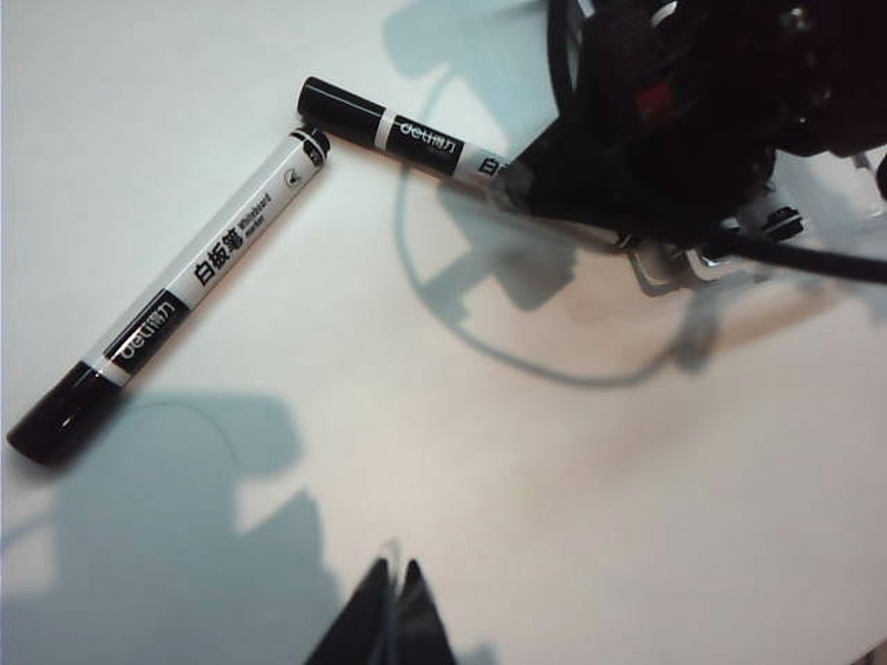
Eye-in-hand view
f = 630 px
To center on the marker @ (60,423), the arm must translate left.
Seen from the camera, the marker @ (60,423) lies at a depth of 19 centimeters.
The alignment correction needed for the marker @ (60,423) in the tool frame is 11 centimeters to the left and 4 centimeters down.
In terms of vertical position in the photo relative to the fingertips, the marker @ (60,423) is further up.
